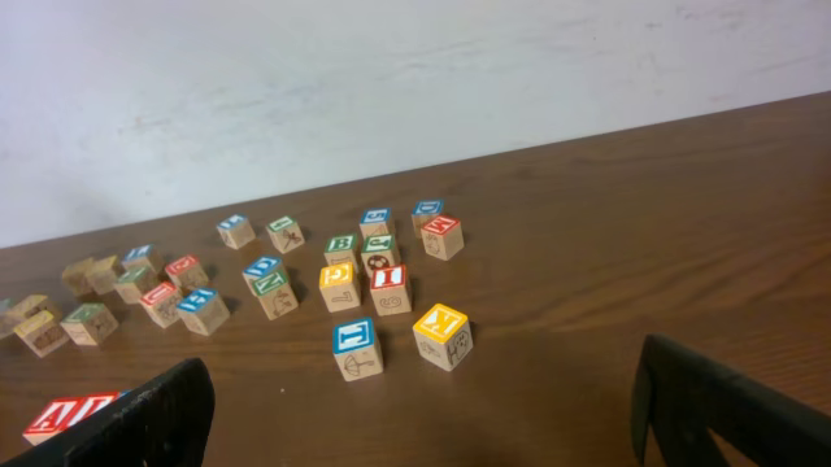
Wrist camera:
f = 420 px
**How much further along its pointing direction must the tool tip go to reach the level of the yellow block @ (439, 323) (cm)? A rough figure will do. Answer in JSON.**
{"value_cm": 18}

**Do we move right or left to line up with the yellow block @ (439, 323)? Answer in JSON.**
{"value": "right"}

